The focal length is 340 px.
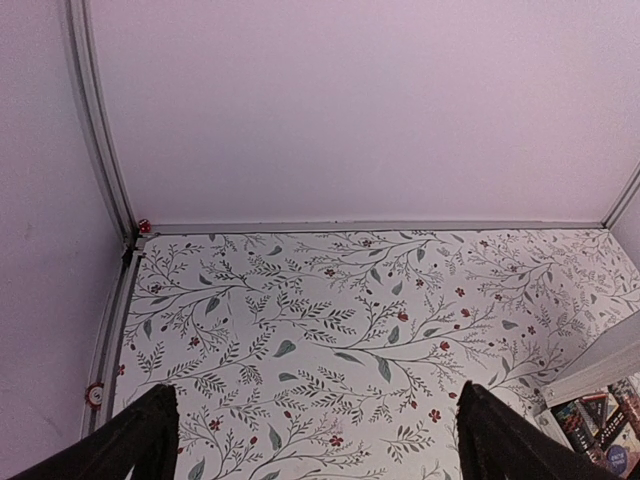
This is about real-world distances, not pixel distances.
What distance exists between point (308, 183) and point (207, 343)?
0.957ft

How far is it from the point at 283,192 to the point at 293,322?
218mm

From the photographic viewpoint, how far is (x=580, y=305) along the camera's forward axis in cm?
51.0

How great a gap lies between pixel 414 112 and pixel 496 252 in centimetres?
31.2

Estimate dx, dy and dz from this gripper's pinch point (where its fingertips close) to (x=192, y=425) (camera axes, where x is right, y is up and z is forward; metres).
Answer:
(-0.142, -0.165, 0.237)

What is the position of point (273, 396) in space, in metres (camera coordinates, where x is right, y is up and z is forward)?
(-0.051, -0.190, 0.370)

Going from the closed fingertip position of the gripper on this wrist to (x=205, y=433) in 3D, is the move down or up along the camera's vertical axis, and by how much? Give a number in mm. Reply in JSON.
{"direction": "down", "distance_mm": 171}

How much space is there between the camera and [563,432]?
31.1 centimetres

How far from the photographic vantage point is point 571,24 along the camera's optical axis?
0.364 metres

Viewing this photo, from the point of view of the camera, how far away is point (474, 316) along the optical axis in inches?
18.85

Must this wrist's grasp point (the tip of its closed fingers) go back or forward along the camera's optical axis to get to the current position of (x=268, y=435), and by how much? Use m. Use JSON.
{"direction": "forward", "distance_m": 0.242}

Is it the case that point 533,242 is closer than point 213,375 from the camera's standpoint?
No

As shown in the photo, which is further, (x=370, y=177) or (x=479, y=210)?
(x=479, y=210)

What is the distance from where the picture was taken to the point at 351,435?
0.345 m

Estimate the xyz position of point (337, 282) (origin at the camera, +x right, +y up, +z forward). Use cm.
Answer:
(3.0, -6.9, 50.1)

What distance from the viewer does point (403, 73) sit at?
428 mm

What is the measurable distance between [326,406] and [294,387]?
4.5 centimetres

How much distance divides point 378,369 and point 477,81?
43.7cm

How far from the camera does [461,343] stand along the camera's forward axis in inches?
17.50

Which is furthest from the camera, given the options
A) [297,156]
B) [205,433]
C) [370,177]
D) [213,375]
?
[370,177]

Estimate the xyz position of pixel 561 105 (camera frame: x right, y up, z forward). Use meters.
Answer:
(0.442, 0.235, 0.477)

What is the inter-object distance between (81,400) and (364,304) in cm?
42.7

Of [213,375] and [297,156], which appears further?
[297,156]

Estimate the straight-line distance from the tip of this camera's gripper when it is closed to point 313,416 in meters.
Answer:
0.308

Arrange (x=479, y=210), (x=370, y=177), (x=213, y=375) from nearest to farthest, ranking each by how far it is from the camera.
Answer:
(x=213, y=375), (x=370, y=177), (x=479, y=210)

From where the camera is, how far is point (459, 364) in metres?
0.419

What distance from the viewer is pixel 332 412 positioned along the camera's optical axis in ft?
1.193
